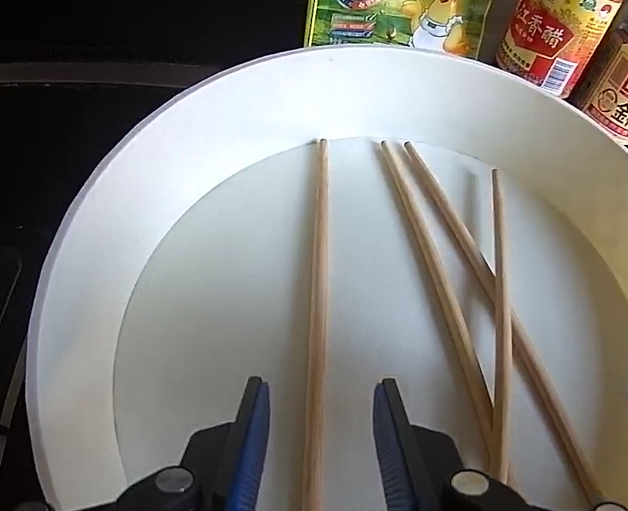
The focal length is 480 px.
[request] Find a chopstick. Give the pixel, then the depth in centimeters.
[reply] (x=311, y=413), 17.7 cm
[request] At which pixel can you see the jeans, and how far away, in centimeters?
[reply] Can't see any jeans
[request] Now find how far the spot at pixel (x=76, y=310) is from the spot at pixel (x=516, y=375). Give it in centimeters.
[reply] 18.3
[request] Give a pixel on a white plate, and its distance along the optical axis in centimeters.
[reply] (x=74, y=296), 14.9 cm
